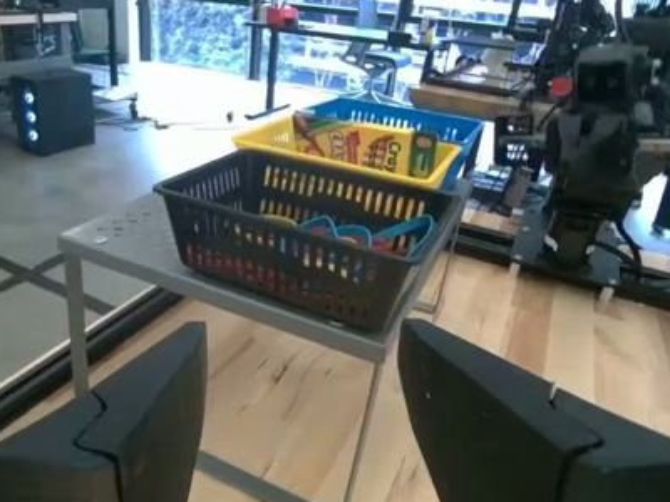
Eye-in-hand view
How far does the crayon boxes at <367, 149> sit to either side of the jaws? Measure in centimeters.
7.5 right
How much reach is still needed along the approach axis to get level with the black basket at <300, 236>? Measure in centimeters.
16.2
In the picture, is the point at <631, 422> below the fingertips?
yes
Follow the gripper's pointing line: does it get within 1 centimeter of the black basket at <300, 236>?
no
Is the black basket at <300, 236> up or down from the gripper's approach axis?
down
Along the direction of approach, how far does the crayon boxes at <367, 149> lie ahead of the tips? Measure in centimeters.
34.5
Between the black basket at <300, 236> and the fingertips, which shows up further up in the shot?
the black basket at <300, 236>
